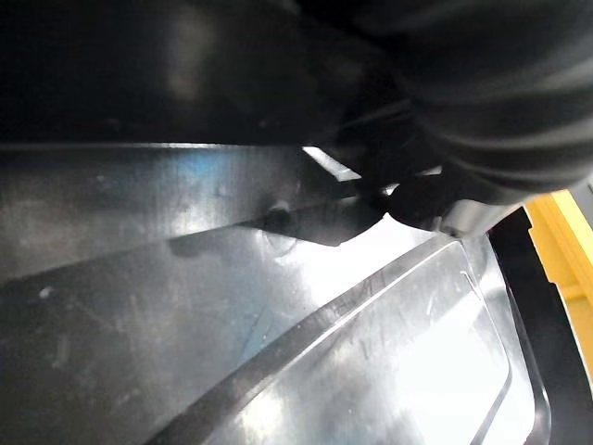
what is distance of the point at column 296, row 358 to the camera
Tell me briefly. 7.1 cm.
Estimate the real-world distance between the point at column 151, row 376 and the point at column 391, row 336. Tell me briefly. About 7.5 cm.
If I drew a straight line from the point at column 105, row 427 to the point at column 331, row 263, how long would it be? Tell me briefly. approx 6.3 cm
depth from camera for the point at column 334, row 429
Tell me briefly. Estimated at 7.3 cm.
